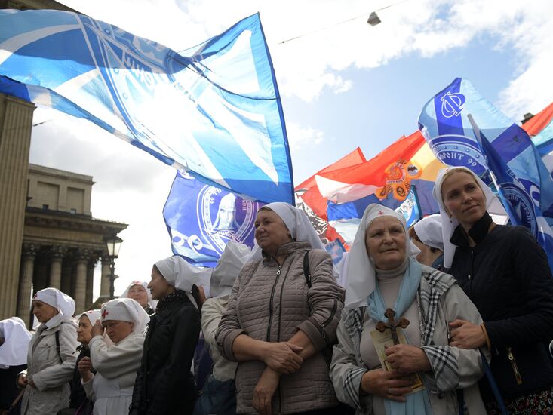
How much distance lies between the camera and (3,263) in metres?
16.3

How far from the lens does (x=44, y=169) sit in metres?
42.3

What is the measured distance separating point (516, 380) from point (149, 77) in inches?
171

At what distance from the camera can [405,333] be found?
2.32 metres

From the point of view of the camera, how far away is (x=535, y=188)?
527cm

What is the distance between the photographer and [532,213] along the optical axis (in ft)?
15.9

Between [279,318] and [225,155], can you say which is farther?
[225,155]

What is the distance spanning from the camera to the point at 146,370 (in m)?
3.63

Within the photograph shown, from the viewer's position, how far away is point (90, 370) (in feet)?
14.9

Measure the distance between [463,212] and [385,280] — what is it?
0.58m

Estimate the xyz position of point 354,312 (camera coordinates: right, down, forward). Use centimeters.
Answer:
(43, 58, 257)

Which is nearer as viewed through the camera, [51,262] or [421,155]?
[421,155]

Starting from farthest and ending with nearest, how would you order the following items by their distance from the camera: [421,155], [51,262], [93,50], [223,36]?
[51,262]
[421,155]
[223,36]
[93,50]

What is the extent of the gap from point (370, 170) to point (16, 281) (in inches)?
527

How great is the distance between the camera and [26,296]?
1288 inches

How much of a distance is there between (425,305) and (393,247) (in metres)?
0.36

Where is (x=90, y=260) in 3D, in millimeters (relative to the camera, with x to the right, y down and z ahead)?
(-15657, 4488, 38850)

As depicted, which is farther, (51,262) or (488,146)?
(51,262)

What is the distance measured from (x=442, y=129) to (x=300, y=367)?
5.34m

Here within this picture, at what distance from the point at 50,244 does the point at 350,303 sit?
37.7 meters

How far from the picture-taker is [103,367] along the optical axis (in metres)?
4.07

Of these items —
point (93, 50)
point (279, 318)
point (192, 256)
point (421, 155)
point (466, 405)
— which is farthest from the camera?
point (421, 155)

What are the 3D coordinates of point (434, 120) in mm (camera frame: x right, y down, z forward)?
(2431, -1337, 7074)
